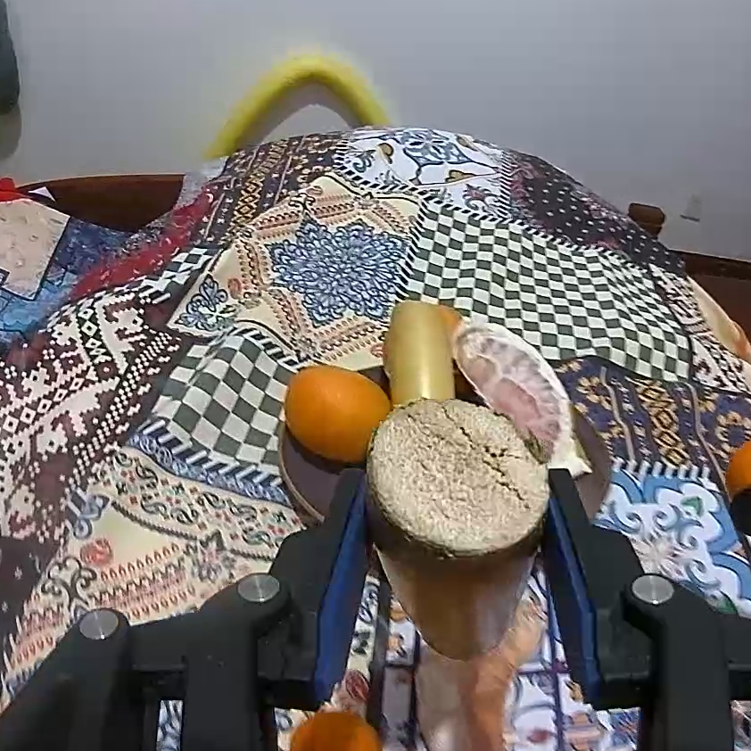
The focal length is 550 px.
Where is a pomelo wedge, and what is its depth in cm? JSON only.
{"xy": [516, 387], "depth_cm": 33.1}
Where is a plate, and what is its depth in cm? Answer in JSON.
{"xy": [302, 476], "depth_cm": 28.1}
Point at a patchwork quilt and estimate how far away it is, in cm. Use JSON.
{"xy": [325, 253], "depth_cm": 47.9}
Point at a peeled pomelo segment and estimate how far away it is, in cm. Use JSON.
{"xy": [472, 708], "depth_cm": 19.4}
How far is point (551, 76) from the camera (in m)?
1.351
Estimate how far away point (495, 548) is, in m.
0.094
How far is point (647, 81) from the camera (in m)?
1.388
